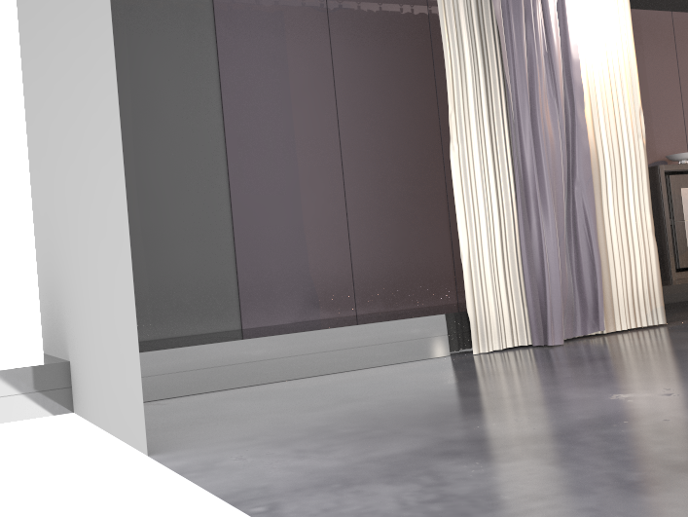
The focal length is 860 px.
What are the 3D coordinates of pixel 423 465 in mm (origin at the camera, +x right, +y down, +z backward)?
(270, 704, -2978)

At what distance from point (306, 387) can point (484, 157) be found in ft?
7.27

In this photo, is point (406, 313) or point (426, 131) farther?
point (426, 131)

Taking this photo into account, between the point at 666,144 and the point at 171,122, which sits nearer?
the point at 171,122

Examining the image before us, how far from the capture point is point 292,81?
6877mm

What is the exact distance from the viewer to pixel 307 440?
11.8 feet

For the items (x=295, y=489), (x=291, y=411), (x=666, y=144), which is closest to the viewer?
(x=295, y=489)

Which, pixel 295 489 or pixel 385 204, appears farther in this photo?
pixel 385 204

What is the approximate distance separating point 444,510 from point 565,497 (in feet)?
1.14

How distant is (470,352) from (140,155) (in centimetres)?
281

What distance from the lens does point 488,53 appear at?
637cm

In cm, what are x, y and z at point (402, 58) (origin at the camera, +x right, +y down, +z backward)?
(50, -171, -738)

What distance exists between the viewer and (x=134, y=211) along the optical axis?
20.5 ft

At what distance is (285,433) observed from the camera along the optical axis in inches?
149

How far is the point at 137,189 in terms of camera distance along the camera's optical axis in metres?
6.26

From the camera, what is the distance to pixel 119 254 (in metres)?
3.73

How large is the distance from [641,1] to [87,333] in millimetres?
6489

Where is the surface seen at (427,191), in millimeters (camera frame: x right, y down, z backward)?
(715, -577, -7423)

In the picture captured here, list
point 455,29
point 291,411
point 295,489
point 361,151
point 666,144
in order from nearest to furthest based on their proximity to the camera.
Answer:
point 295,489 < point 291,411 < point 455,29 < point 361,151 < point 666,144

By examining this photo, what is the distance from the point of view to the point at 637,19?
28.6 ft

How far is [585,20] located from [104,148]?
4.43 meters

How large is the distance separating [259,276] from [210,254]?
1.39ft

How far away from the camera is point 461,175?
6.22 metres
